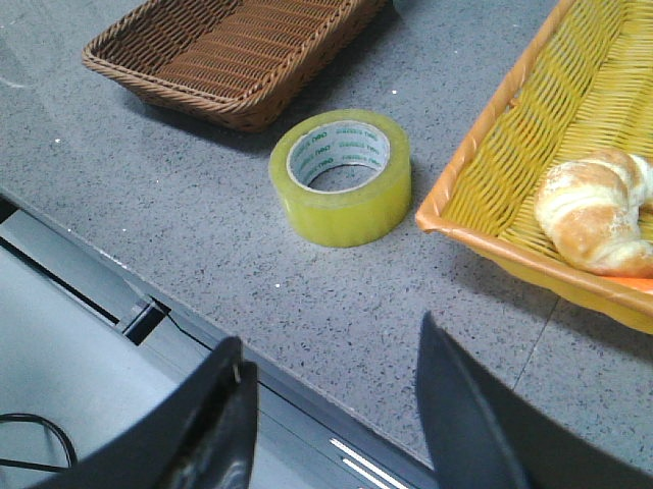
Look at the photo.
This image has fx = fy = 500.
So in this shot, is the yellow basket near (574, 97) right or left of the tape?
right

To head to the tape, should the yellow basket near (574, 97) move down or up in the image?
down

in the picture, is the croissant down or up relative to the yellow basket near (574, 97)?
down

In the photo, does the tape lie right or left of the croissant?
left

